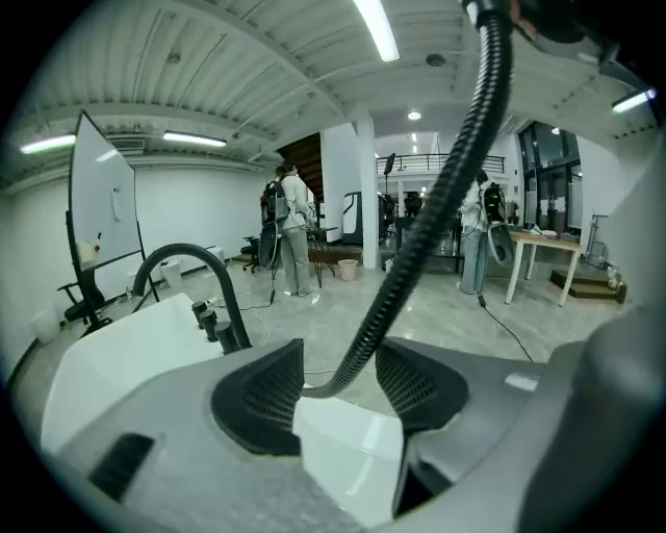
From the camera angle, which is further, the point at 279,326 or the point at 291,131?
the point at 291,131

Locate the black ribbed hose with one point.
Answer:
(437,208)

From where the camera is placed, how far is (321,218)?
3986 millimetres

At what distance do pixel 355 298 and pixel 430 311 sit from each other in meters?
0.786

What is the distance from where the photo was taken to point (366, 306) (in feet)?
5.072

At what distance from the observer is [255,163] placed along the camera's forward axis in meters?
3.578

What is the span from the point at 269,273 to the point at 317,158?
2.889 m

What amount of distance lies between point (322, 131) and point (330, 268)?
2661 mm

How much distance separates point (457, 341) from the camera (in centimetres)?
94.5

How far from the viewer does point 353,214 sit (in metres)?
3.047

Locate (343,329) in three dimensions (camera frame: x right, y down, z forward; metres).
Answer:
(0.054, 0.539, 1.238)

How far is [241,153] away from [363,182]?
3.304m

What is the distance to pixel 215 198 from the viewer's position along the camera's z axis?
3.177 meters

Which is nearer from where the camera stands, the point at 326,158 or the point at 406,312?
the point at 406,312

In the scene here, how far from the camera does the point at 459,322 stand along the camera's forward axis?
114.2 centimetres

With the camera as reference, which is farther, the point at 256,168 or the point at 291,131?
the point at 256,168

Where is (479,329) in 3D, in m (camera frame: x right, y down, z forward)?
(1.196, 0.554, 1.004)

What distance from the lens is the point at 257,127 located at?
7.756ft
